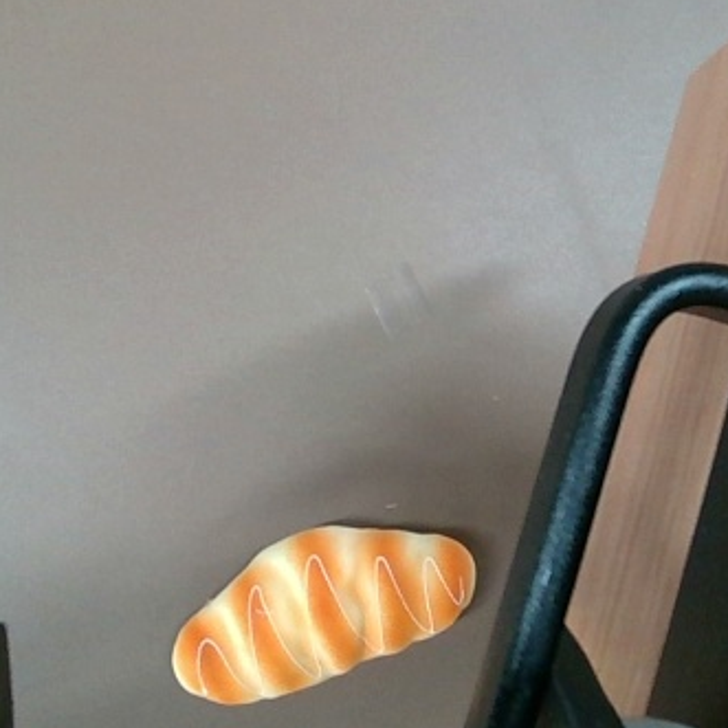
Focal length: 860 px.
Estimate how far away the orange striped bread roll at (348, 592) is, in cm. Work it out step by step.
True size ≈ 13.8 cm
Edge pixels: (172, 663), (464, 546)
Apparent size = √((464 - 172)² + (663 - 546)²) = 315 px
Depth = focal length · true size / apparent size = 860 · 13.8 / 315 = 37.7 cm
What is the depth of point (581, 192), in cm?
39.8
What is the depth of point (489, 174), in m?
0.400
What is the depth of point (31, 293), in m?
0.396
